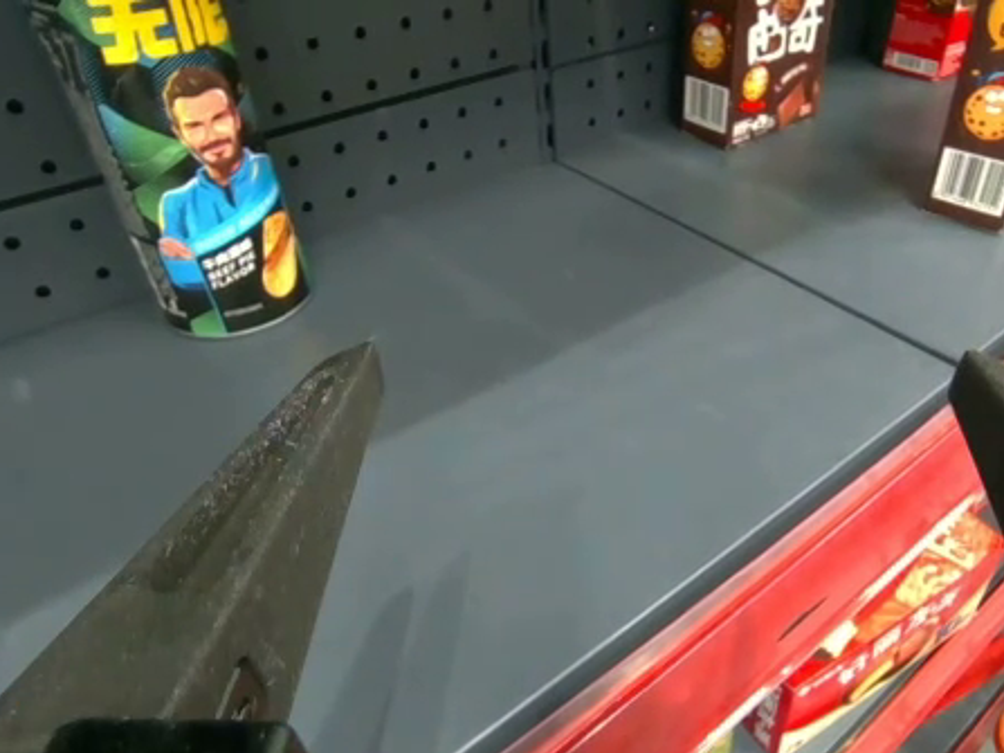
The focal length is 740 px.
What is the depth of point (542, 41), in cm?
51.0
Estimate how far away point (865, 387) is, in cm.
34.5
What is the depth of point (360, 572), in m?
0.27
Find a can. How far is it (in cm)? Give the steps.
Location: (142, 52)
Opposite edges: (108, 181), (255, 114)
Apparent size = √((255 - 108)² + (181 - 114)²) = 162 px
True size ≈ 7.3 cm
Depth = focal length · true size / apparent size = 740 · 7.3 / 162 = 33.3 cm
